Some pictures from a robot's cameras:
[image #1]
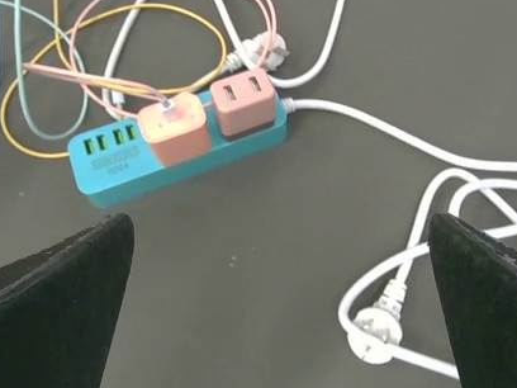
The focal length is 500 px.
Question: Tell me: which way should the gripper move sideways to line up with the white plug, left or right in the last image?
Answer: right

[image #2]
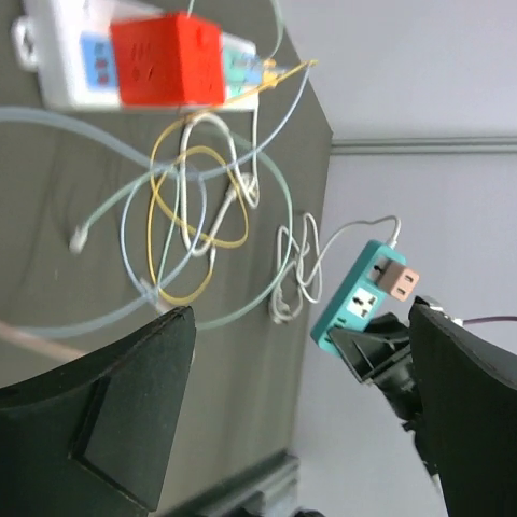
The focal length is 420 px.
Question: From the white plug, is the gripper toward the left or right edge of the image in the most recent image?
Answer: right

